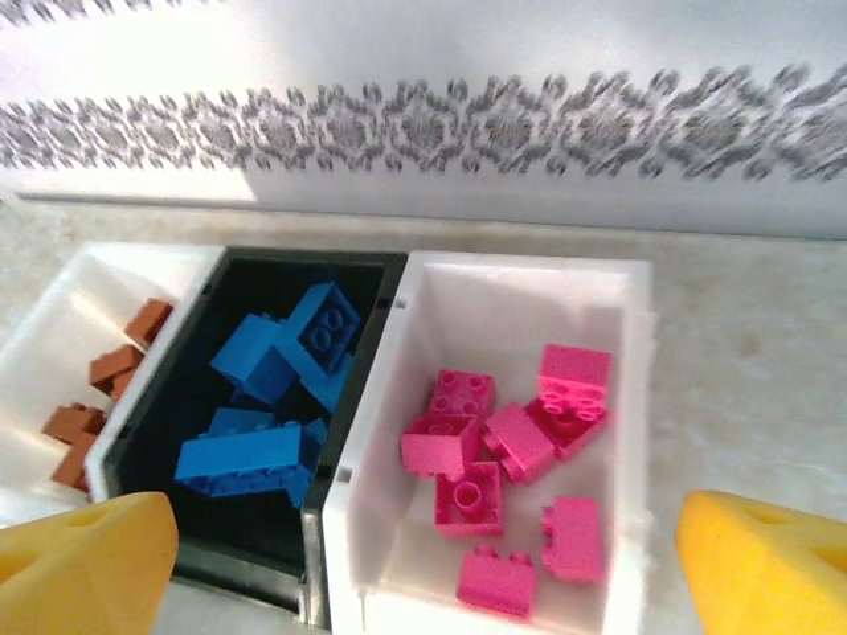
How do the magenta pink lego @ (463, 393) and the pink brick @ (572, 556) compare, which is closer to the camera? The pink brick.
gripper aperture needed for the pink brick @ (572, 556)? Around 22 mm.
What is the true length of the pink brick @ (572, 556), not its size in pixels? Around 34 mm.
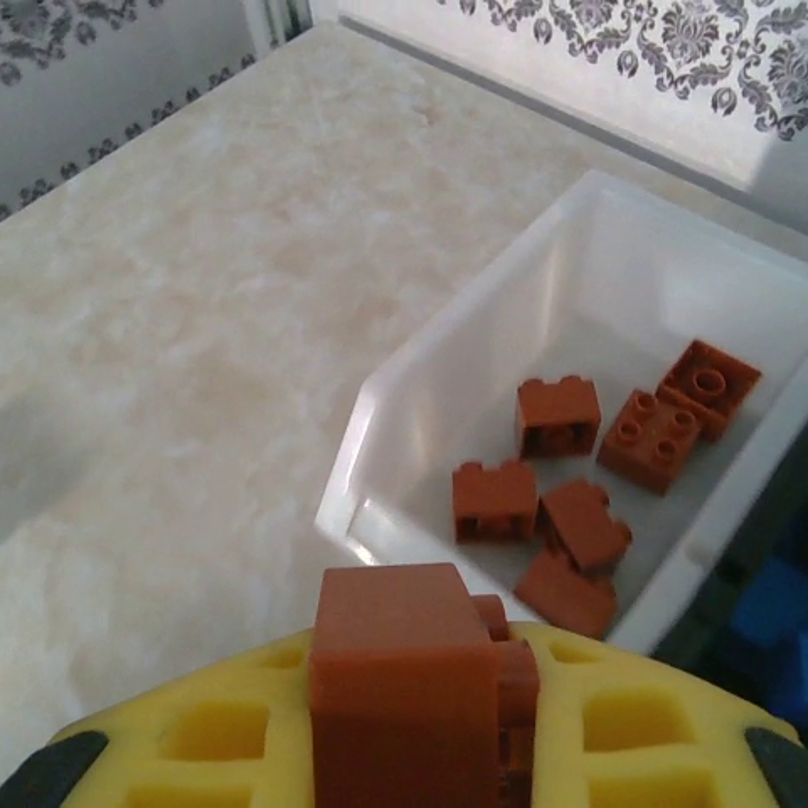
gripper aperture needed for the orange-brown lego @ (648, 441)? Around 31 mm.
